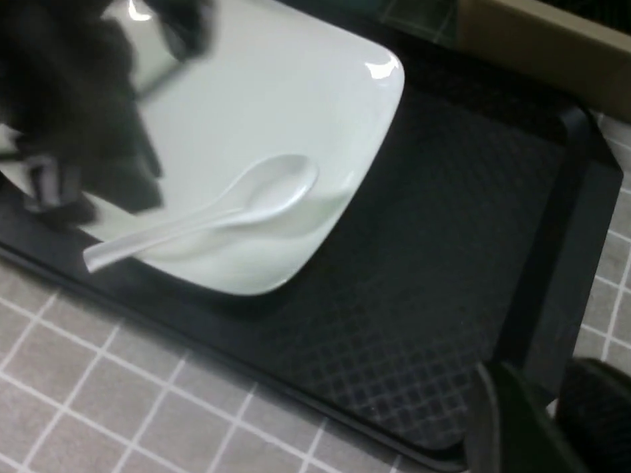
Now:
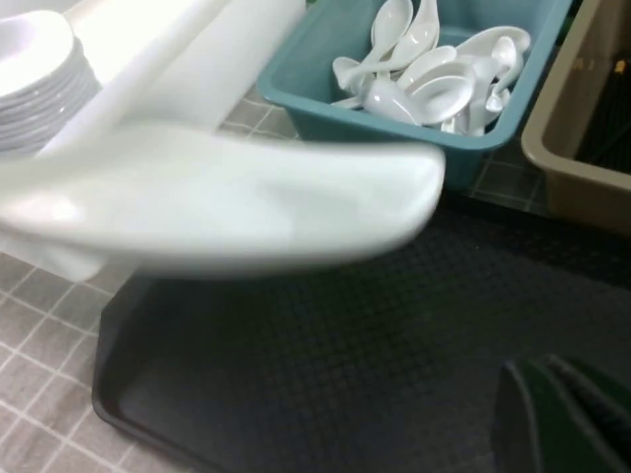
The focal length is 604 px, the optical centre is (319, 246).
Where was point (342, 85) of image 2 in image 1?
out of view
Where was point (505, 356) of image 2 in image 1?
[396, 189]
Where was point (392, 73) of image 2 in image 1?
out of view
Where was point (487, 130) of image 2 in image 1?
out of view
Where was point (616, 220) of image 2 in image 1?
[522, 57]
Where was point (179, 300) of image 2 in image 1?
hidden
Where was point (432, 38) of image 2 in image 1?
out of view
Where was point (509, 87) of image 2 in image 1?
out of view
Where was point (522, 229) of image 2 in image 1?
[428, 63]
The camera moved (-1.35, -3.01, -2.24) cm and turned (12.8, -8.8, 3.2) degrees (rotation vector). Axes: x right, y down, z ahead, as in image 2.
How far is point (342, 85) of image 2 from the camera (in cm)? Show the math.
Match in image 1: out of view, so can't triangulate
Depth ≈ 58.5 cm
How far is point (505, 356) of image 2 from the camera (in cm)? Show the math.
Match in image 1: (396, 189)
Lens distortion: small
Without the rotation = (396, 189) rotated by (-12.8, 8.8, -3.2) degrees = (494, 318)
Shift in y = 318 − 356 = -38 px
Pixels from centre = 318 − 246 = 72 px
Depth = (focal length × move down − pixels from centre × move ahead) ÷ shift = (604 × (-3.01) − 72 × (-2.24)) ÷ (-38) = (-1818.04 − (-161.28)) ÷ (-38) = -1656.76 ÷ (-38) = 43.6 cm
